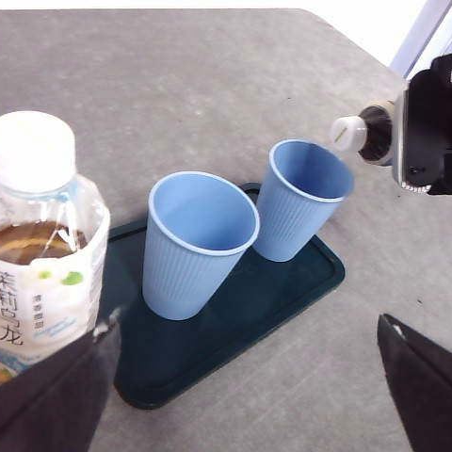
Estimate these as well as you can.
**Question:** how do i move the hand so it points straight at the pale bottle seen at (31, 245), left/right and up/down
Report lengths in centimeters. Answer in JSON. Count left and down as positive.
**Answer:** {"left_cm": 9.1, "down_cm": -0.2}

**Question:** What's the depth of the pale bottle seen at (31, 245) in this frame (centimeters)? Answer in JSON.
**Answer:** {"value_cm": 17.6}

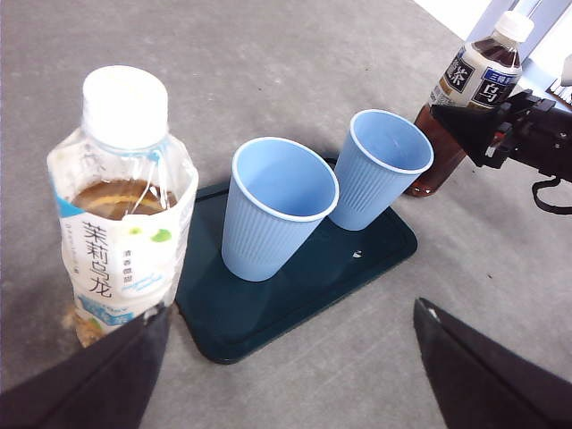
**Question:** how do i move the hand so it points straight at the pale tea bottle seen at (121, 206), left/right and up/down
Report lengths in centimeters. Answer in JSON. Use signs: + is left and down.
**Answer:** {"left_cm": 7.2, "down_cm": -1.5}

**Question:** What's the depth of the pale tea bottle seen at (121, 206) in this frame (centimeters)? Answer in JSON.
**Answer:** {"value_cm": 16.8}

